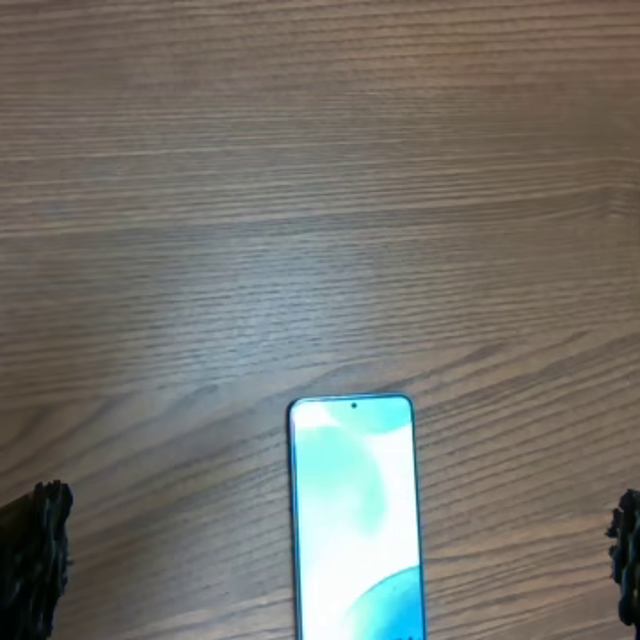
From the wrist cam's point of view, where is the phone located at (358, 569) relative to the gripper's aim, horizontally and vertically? Right: 0.7 centimetres, then down: 19.9 centimetres.
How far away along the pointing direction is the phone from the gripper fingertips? Around 16.2 centimetres.
